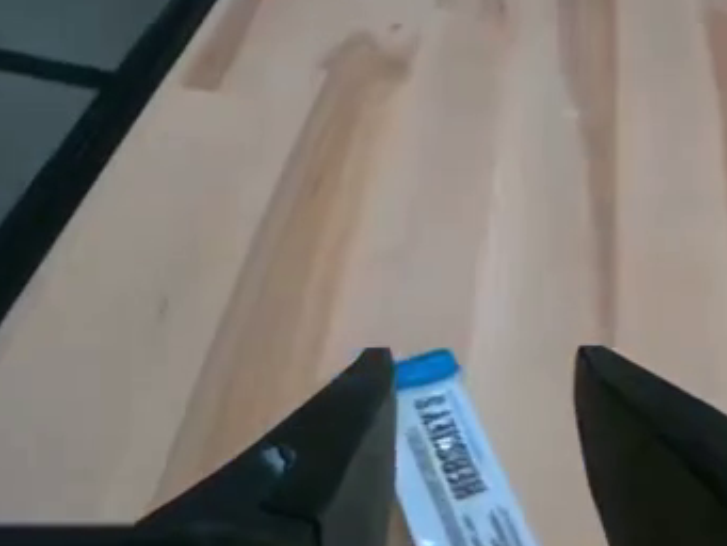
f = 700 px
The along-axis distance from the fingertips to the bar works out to 44 millimeters.
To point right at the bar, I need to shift 1 millimeter to the left and 66 millimeters down.
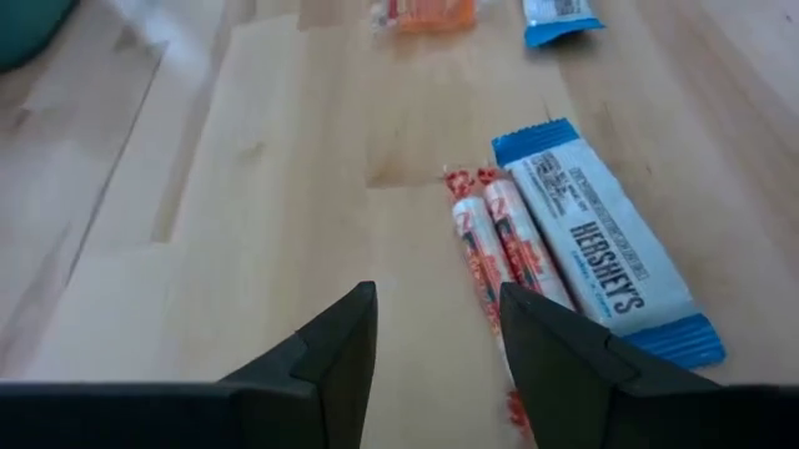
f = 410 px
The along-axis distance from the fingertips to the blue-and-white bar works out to 19 millimeters.
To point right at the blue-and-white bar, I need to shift 55 millimeters to the right and 4 millimeters up.
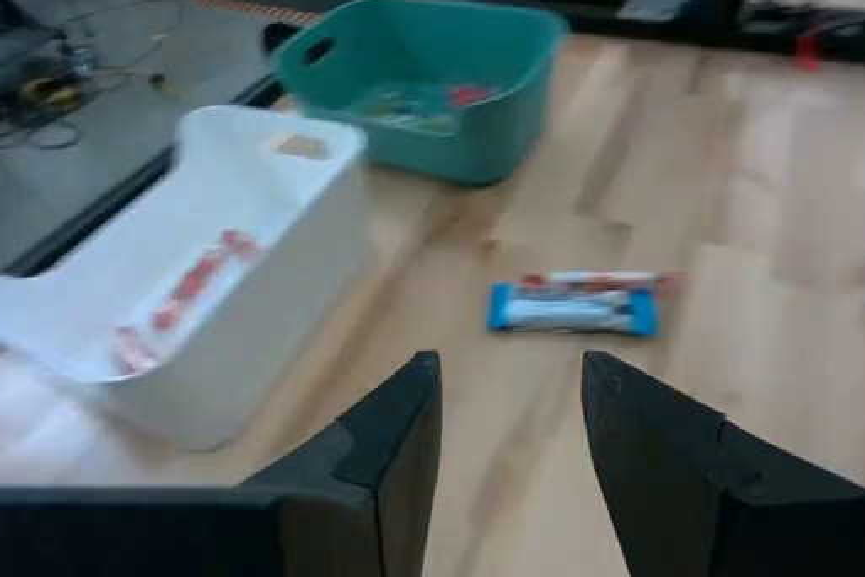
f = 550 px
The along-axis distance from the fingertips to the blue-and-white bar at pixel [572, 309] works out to 189 millimeters.
